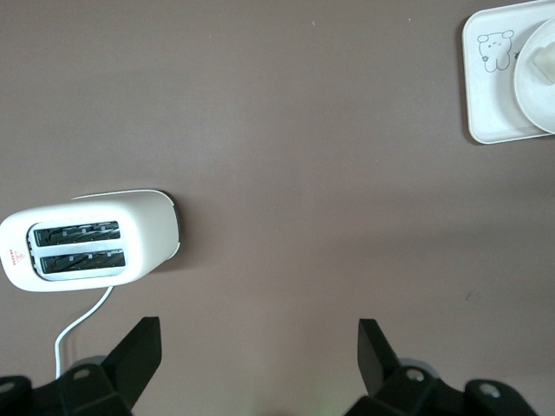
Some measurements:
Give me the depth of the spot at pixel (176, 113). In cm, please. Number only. 60.4
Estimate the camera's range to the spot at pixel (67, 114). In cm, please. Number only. 61.1
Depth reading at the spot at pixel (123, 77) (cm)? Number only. 59.8
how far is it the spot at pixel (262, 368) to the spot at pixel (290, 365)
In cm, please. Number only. 5.6
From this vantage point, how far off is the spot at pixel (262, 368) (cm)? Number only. 67.2
